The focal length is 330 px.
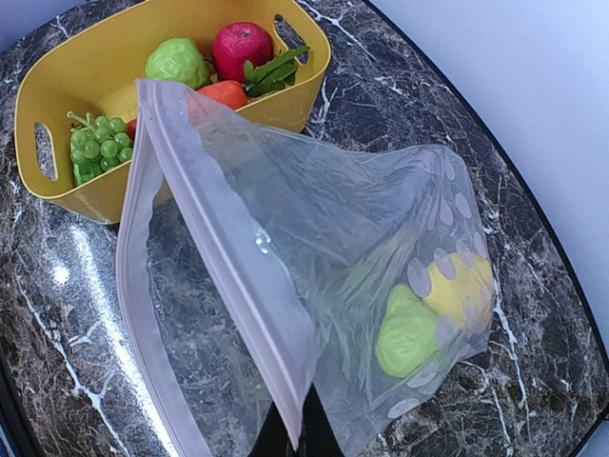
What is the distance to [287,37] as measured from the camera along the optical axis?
372 mm

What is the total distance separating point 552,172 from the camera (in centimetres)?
34.6

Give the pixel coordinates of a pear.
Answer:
(407, 332)

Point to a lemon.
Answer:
(458,286)

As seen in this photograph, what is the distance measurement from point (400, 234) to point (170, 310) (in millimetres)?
241

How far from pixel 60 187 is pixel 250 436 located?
1.021 feet

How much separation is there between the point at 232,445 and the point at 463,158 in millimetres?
429

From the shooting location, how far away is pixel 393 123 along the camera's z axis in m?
0.39

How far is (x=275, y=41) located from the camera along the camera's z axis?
0.35 meters

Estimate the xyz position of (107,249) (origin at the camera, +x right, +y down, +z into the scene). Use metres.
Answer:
(-0.207, 0.023, 0.318)

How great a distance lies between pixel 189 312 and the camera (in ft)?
1.00

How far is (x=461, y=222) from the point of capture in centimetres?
33.5

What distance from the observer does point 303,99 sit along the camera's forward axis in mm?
279

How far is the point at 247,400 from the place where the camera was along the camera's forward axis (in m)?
0.28

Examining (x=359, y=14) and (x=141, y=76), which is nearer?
(x=141, y=76)

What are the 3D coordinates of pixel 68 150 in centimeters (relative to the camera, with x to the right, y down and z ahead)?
(-26.1, -9.0, 30.6)

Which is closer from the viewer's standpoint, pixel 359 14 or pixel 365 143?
pixel 365 143

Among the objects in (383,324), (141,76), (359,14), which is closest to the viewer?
(383,324)

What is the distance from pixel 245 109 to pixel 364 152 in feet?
0.55

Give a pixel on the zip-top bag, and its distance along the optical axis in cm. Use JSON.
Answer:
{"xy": [380, 219], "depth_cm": 31.1}
